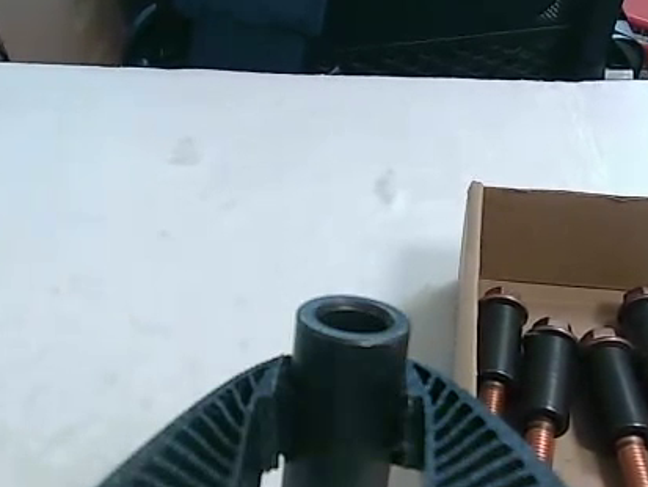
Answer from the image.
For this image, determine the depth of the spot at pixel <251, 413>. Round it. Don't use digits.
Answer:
eleven centimetres
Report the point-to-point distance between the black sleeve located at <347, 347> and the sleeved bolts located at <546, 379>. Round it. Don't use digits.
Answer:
fourteen centimetres
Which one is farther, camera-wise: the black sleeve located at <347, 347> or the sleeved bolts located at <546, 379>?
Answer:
the sleeved bolts
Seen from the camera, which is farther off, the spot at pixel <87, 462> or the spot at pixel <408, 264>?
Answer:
the spot at pixel <408, 264>
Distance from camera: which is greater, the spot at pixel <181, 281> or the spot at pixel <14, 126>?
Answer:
the spot at pixel <14, 126>
